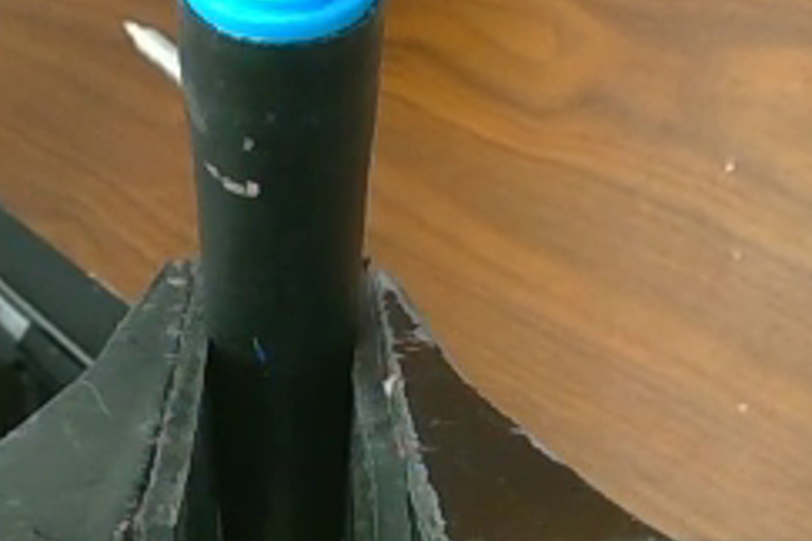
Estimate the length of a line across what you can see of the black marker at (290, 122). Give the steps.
Actual size ≈ 1.5 cm
Edge pixels: (188, 113), (374, 130)
Size in the image = √((374 - 188)² + (130 - 113)²) = 187 px
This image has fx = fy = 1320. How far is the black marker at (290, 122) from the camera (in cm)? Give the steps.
Depth = focal length × actual size / size in the image = 1320 × 1.5 / 187 = 10.6 cm
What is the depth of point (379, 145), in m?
0.531
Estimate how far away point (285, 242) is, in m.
0.108
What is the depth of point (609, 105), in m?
0.466
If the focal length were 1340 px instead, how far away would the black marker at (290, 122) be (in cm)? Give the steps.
Depth = focal length × actual size / size in the image = 1340 × 1.5 / 187 = 10.7 cm
